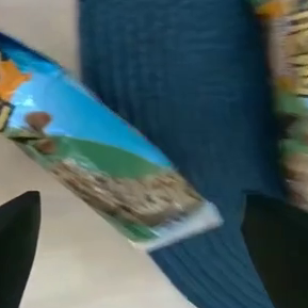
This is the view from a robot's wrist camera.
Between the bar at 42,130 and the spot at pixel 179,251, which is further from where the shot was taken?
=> Farther: the spot at pixel 179,251
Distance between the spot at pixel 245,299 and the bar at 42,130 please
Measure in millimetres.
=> My estimate is 146 mm.
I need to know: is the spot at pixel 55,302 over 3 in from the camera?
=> Yes
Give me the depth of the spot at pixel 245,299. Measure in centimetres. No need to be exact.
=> Maybe 19 cm.
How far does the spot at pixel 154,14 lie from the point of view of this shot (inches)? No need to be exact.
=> It's roughly 5 in from the lens.
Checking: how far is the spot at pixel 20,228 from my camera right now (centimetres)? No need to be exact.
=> Its depth is about 8 cm.
